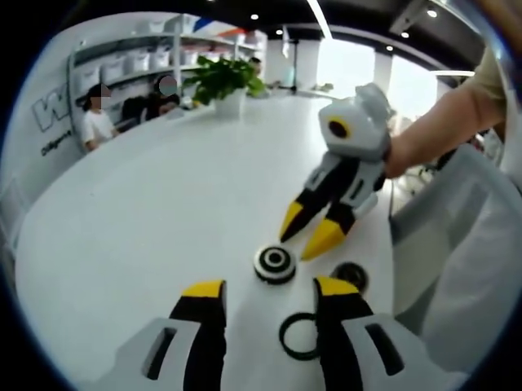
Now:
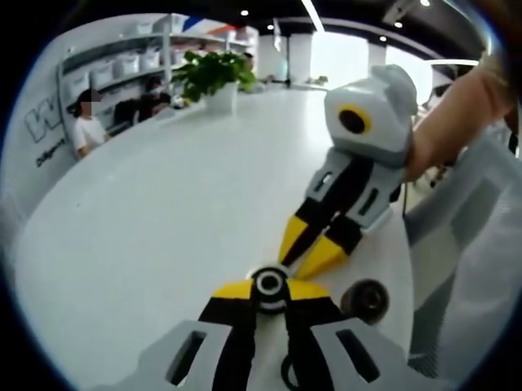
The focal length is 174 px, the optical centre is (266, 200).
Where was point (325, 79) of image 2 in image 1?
[331, 86]
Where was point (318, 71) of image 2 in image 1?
[324, 78]
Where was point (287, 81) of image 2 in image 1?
[293, 88]
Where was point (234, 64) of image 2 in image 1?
[244, 71]
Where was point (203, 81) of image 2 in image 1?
[214, 86]
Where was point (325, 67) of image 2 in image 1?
[330, 74]
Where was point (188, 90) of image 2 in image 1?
[199, 93]
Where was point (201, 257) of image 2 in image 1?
[215, 240]
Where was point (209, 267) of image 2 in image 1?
[222, 248]
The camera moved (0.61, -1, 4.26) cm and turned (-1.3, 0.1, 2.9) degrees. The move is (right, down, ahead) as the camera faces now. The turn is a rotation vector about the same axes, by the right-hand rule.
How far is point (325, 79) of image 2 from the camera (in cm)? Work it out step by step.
In image 1: (331, 86)
Lens distortion: too large to triangulate
Depth by eye ≈ 324.5 cm
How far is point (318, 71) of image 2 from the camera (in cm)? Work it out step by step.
In image 1: (324, 78)
Lens distortion: too large to triangulate
Depth by eye ≈ 348.8 cm
